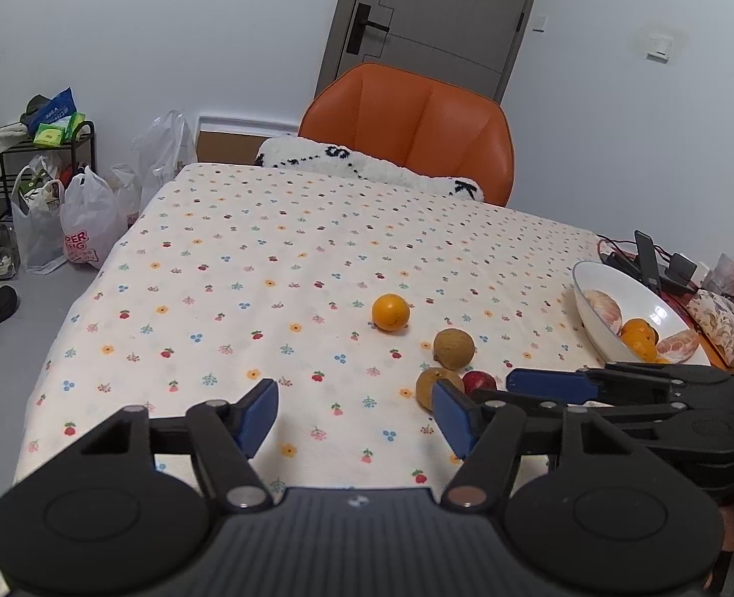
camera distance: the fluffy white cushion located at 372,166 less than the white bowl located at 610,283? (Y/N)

N

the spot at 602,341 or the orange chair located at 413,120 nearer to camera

The spot at 602,341

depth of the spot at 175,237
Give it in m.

0.279m

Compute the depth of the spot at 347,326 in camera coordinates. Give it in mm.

250mm

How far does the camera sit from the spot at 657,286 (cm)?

46.1cm

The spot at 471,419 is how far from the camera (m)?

0.108m

